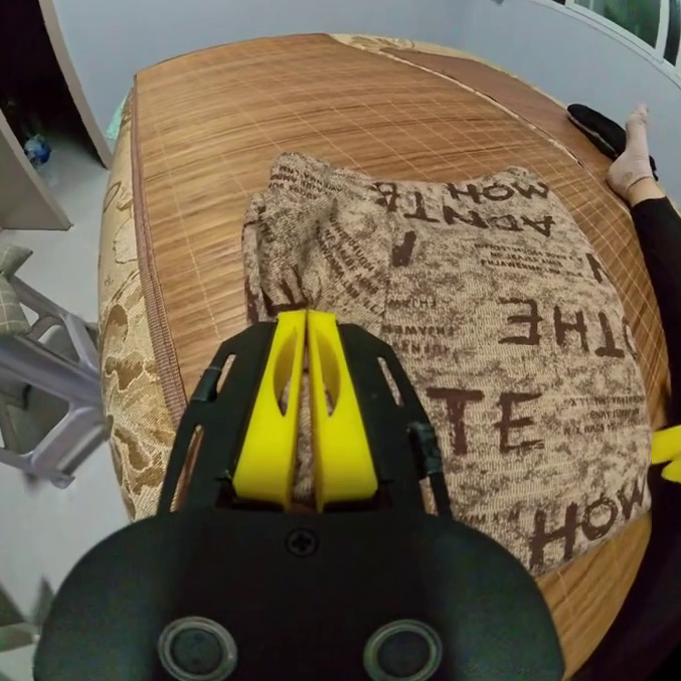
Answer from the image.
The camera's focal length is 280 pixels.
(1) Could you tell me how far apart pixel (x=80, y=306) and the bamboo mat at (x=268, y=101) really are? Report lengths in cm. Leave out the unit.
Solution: 109.3
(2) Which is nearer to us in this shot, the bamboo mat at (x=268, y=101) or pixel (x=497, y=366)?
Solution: pixel (x=497, y=366)
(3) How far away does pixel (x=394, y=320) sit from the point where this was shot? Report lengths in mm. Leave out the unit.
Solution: 195
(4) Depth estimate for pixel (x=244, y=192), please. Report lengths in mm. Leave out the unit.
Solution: 282
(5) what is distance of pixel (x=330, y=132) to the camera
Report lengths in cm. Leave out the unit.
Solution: 36.5
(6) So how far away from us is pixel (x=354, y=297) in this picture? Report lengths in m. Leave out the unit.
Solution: 0.202
